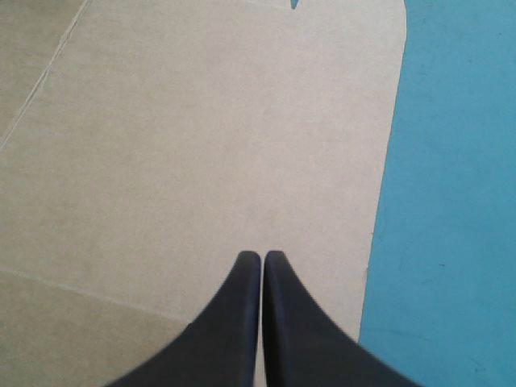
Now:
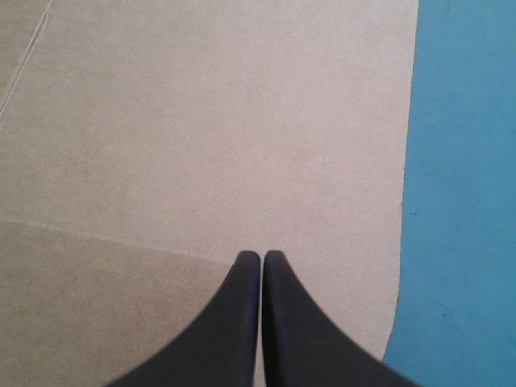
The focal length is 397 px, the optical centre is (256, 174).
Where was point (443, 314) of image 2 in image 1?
[476, 372]
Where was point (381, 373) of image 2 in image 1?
on the gripper
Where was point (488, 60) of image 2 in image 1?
[513, 112]
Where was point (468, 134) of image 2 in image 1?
[495, 185]
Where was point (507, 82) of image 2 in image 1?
out of view
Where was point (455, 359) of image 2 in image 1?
out of view
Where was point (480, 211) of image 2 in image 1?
[510, 265]
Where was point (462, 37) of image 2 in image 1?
[485, 89]
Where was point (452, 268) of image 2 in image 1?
[484, 323]
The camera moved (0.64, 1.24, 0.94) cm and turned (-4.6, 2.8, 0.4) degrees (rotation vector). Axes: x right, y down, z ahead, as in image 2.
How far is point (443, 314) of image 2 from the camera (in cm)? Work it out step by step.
In image 1: (476, 372)
Lens distortion: small
Corrected for the turn = (476, 372) rotated by (4.6, -2.8, -0.4) degrees = (445, 328)
Shift in y = 328 - 314 = 14 px
Pixels from centre = 328 - 174 = 154 px
Depth = (focal length * move down - pixels from centre * move ahead) / shift = (397 * 1.24 - 154 * 0.94) / 14 = (492.28 - 144.76) / 14 = 347.52 / 14 = 24.8 cm
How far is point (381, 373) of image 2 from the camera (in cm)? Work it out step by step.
In image 1: it moves with the camera, so can't triangulate
Depth by eye: about 6.3 cm
